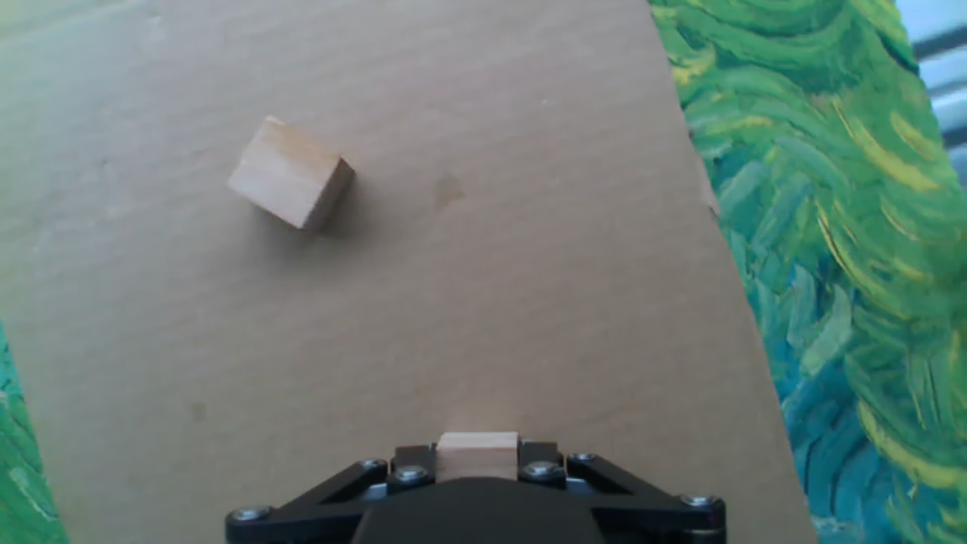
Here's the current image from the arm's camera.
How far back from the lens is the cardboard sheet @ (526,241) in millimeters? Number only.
279
